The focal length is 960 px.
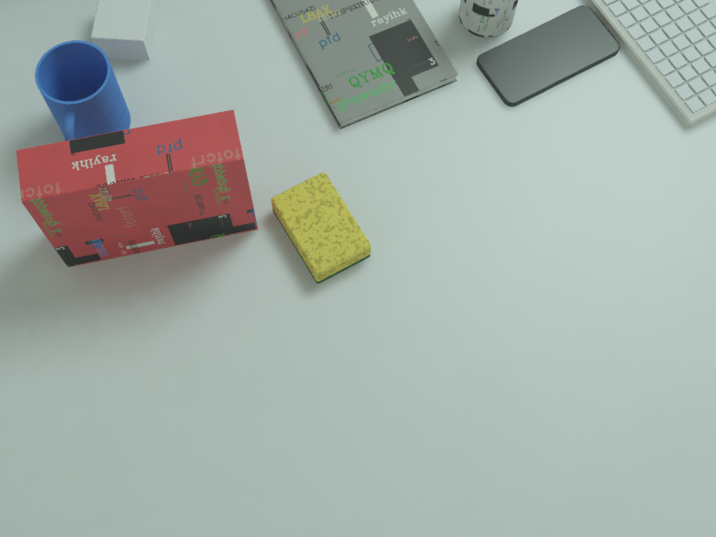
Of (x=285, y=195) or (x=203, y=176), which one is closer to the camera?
(x=203, y=176)

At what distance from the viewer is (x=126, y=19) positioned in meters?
1.106

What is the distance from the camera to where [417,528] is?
935mm

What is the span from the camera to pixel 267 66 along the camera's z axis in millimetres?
1132

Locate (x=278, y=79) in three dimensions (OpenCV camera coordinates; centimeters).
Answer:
(-9.3, -22.2, 112.5)

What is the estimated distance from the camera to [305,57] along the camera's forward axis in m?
1.121

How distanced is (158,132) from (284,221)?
177 millimetres

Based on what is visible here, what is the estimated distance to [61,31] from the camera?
3.762 feet

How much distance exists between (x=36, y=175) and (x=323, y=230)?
0.970 ft

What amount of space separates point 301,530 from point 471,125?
1.605 feet

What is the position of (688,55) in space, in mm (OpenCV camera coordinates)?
(386, -249, 1124)

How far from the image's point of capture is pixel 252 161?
108.4 cm

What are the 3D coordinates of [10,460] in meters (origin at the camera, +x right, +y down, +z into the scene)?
(-0.345, 0.191, 0.955)

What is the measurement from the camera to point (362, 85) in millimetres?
1107

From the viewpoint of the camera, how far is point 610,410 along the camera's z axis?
3.218ft

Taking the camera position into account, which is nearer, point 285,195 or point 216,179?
point 216,179

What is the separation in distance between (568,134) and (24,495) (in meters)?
0.701

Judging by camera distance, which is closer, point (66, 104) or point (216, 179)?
point (216, 179)

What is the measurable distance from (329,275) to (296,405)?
0.467 ft

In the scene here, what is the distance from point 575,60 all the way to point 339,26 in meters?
0.281

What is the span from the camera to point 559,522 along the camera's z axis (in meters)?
0.938
